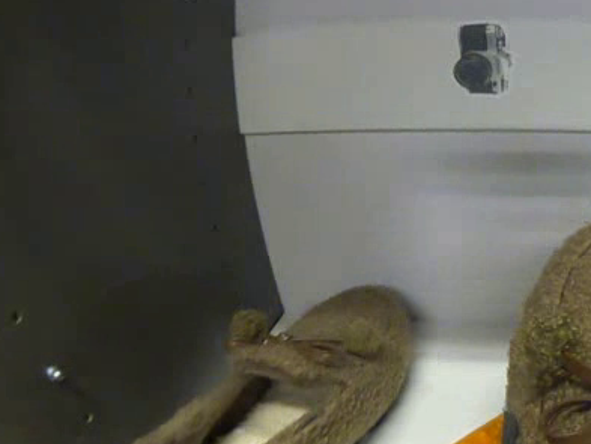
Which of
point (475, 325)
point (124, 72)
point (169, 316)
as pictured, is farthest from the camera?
point (475, 325)

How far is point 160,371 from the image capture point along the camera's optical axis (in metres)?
0.272

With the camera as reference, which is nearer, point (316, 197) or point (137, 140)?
point (137, 140)

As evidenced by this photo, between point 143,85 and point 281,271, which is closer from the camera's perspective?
point 143,85

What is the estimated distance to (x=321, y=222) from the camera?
0.364m

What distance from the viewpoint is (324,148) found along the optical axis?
340 mm

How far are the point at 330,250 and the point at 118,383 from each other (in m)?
0.197

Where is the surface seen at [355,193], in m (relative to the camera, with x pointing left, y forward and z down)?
(-0.042, 0.344, -0.023)

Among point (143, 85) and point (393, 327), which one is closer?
point (143, 85)

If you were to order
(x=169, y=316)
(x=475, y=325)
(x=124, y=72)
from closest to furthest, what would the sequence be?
1. (x=124, y=72)
2. (x=169, y=316)
3. (x=475, y=325)

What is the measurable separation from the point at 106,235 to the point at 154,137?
0.070 metres

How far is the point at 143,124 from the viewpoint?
0.267 metres

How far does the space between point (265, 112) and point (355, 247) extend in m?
0.129

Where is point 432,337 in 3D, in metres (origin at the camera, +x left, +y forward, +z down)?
(-0.102, 0.364, 0.104)

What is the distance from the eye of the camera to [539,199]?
294 millimetres

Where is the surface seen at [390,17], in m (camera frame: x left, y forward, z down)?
(-0.050, 0.290, -0.150)

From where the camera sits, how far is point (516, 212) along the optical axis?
0.304 m

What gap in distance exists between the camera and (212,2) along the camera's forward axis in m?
0.304

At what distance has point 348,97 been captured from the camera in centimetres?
31.9

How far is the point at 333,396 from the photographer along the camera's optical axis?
23.0 cm

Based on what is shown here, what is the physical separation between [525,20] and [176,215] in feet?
0.826

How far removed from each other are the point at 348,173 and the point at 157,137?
136 mm

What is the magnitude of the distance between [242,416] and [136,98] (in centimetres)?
19.8
